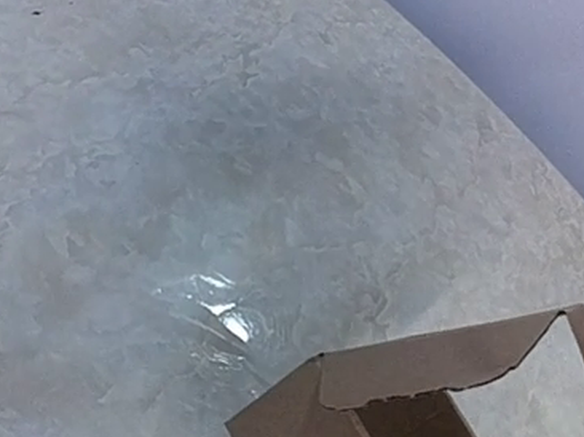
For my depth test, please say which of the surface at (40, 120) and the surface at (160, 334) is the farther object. The surface at (40, 120)
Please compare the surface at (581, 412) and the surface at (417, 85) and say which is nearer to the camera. The surface at (581, 412)
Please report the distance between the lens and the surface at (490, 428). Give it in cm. Around 36.6 cm
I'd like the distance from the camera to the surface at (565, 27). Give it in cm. Around 62.4 cm
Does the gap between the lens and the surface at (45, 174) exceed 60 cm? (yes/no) No
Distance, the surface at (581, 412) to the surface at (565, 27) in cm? Around 46.6 cm
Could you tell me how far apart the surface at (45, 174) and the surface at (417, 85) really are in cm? Around 41.4 cm
